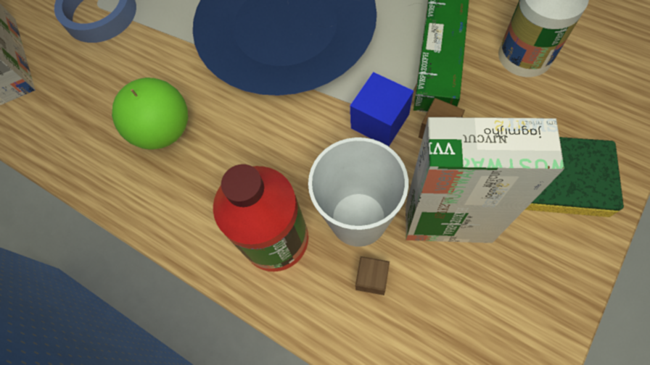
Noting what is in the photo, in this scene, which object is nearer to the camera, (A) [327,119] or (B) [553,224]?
(B) [553,224]

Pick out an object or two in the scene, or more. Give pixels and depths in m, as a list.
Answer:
- box (479,176): 0.319 m
- cup (358,188): 0.483 m
- cube (372,275): 0.435 m
- block (380,108): 0.479 m

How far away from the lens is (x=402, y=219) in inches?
19.02

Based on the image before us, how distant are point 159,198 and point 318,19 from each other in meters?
0.291

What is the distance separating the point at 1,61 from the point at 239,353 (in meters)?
0.741

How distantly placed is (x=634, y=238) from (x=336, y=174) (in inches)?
37.00

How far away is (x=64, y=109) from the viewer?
1.859 ft

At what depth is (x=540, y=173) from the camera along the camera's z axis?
0.309 metres

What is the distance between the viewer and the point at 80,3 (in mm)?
633

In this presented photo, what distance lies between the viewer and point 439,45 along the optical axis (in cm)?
52.0

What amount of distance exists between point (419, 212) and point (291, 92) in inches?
8.83

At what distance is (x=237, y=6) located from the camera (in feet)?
1.976

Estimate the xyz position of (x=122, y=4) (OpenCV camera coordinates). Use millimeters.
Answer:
(-256, -226, 593)

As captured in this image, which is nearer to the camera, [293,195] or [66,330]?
[293,195]

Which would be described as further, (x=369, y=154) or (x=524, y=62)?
(x=524, y=62)

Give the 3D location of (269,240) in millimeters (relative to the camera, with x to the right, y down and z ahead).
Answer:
(-45, 46, 375)

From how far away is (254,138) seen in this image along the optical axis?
0.533 metres

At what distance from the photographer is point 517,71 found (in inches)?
21.04
